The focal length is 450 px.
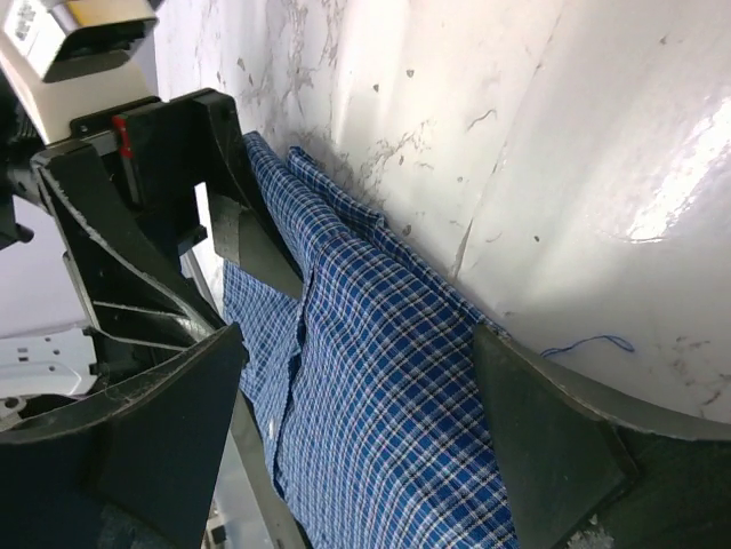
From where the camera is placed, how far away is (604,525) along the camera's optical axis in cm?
7.2

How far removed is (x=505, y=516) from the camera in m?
0.128

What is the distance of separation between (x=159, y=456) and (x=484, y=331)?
0.316 ft

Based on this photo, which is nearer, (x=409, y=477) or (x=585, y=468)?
(x=585, y=468)

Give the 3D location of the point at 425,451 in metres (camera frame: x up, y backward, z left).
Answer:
(-0.057, -0.146, -0.020)

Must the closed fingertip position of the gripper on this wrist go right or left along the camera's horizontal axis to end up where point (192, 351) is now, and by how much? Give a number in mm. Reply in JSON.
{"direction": "left", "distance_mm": 44}

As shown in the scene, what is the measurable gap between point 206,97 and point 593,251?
0.673 ft

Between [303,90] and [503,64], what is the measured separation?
0.137 metres

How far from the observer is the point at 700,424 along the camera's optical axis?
0.069 m

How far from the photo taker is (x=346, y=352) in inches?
7.06

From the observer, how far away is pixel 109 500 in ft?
0.232

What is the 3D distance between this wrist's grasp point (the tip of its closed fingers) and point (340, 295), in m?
0.034

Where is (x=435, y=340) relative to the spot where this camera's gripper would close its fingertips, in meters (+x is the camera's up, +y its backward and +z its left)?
(-0.002, -0.007, -0.027)

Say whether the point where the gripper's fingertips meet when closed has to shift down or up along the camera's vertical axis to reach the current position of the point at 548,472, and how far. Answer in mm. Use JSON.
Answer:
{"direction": "down", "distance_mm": 20}

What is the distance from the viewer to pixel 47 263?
74.2 centimetres

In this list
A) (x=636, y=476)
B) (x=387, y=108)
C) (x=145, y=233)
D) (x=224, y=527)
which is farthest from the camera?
(x=224, y=527)

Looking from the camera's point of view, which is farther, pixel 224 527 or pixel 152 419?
pixel 224 527

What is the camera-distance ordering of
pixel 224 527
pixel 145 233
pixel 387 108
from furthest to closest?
pixel 224 527 → pixel 145 233 → pixel 387 108

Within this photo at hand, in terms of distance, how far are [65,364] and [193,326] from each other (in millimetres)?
361

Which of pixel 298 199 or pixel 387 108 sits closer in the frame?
pixel 387 108

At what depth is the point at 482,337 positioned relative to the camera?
139mm

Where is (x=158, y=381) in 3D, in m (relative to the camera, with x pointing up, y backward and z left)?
(-0.023, -0.097, 0.045)

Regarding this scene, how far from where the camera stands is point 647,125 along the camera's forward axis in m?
0.099

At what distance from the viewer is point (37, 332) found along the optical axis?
31.25 inches

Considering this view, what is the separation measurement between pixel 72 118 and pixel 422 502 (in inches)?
8.46

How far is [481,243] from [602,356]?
0.051m

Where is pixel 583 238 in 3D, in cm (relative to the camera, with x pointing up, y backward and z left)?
(1.0, -11.7, -5.8)
